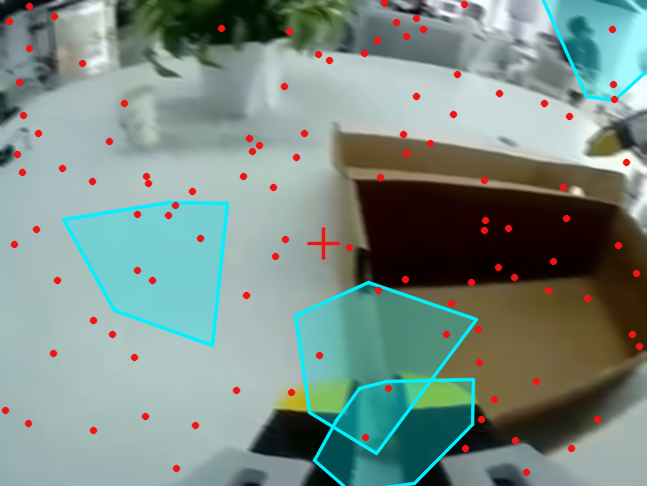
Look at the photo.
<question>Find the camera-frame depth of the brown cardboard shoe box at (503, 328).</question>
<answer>about 21.6 cm</answer>
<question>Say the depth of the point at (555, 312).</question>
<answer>about 22.4 cm</answer>
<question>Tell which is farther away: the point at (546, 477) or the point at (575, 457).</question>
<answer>the point at (575, 457)</answer>
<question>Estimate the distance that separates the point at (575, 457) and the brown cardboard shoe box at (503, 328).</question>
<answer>about 13.2 cm</answer>
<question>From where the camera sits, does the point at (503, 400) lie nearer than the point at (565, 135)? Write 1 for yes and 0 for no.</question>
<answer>1</answer>
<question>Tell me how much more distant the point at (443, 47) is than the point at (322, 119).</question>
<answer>about 44.3 cm</answer>
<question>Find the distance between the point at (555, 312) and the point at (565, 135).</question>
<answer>about 63.7 cm</answer>
